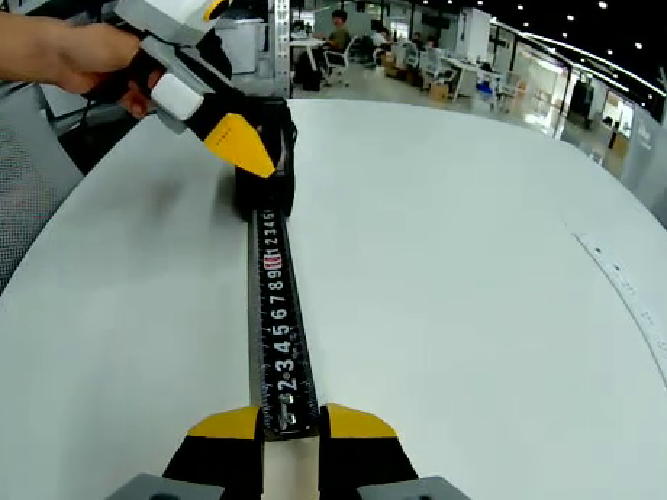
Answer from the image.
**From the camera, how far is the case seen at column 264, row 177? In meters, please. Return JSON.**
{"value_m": 0.208}

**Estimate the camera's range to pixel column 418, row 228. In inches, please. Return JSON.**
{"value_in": 9.4}

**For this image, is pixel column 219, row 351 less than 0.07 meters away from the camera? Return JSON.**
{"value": false}

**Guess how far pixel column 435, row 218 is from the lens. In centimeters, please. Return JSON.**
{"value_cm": 25.2}

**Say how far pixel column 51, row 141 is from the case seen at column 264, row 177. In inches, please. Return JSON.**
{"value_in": 11.8}

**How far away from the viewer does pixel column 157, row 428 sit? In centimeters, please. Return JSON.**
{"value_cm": 10.5}

